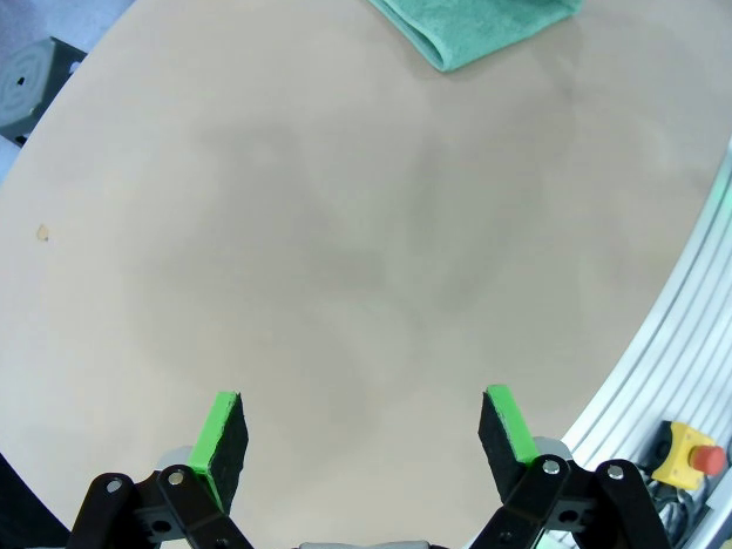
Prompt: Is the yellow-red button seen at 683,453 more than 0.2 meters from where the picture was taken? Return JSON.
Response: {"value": true}

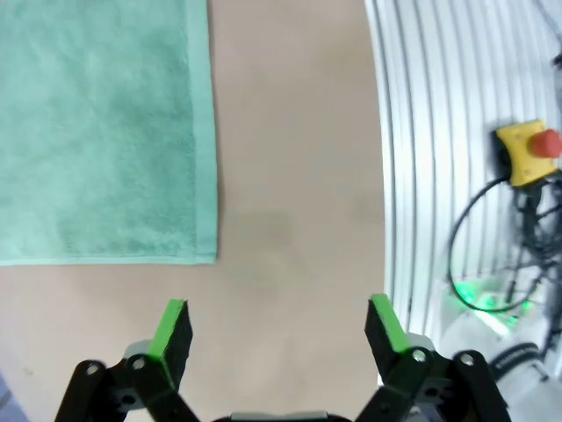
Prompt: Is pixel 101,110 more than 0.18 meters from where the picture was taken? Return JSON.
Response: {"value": true}

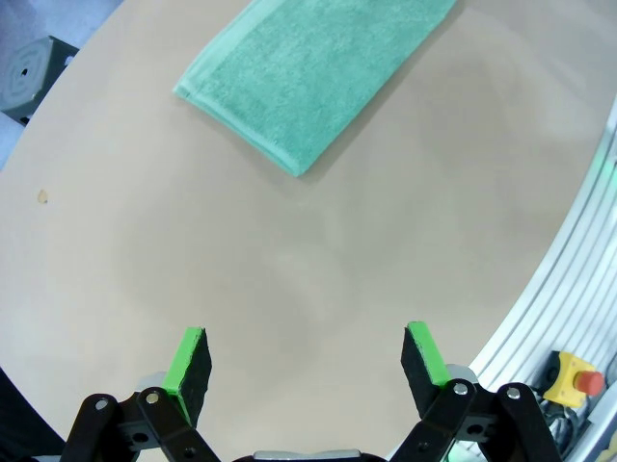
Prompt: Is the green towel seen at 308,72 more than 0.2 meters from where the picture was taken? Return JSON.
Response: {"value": true}

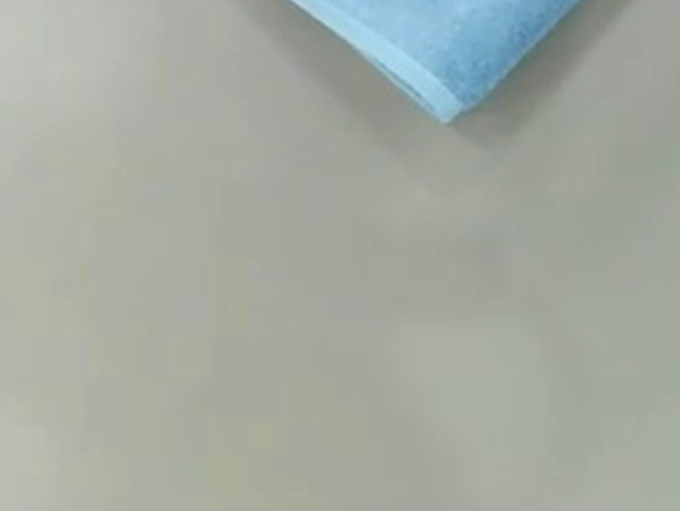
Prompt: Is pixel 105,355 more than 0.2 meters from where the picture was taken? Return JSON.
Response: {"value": true}

